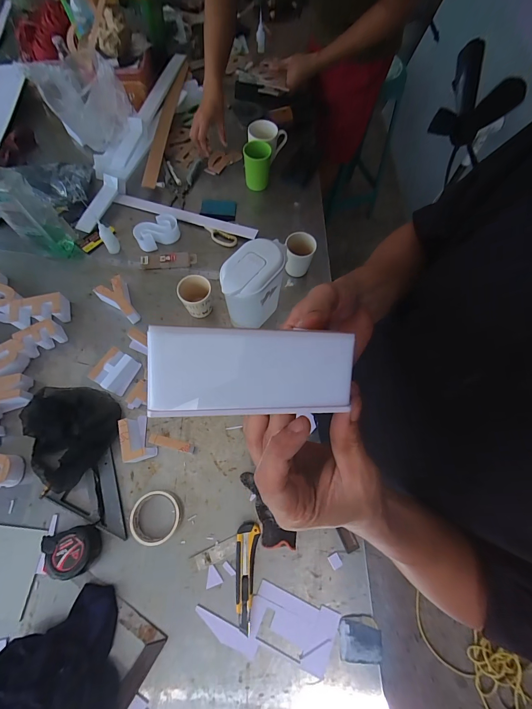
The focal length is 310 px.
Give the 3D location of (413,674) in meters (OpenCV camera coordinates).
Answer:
(0.545, 1.179, 1.128)

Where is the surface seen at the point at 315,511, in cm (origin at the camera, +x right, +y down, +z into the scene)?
(3.2, 10.2, 19.9)

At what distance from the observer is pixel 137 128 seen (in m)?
0.903

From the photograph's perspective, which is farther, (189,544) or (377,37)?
(377,37)

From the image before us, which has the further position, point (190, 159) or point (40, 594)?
point (190, 159)

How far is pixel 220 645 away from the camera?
525mm

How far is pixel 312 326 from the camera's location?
0.205m

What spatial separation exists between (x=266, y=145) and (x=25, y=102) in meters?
0.892

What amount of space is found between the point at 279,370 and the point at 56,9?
5.986 ft

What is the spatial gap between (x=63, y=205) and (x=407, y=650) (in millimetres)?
1925

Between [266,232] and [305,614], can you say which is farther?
[266,232]

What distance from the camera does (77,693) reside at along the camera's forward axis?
46.8 centimetres

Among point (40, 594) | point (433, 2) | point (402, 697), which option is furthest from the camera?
point (433, 2)

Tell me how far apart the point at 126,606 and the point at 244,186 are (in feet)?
3.368

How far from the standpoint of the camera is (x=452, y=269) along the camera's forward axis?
30.4 cm

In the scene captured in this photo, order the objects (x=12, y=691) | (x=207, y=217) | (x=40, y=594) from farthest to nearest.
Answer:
1. (x=207, y=217)
2. (x=40, y=594)
3. (x=12, y=691)

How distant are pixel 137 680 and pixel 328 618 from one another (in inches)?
13.13

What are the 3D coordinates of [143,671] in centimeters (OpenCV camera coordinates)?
(-20.5, 52.8, 51.0)

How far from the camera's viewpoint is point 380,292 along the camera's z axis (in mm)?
327

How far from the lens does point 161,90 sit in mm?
945

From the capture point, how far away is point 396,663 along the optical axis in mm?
1141

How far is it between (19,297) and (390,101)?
1566 millimetres

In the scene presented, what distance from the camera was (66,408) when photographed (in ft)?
2.121
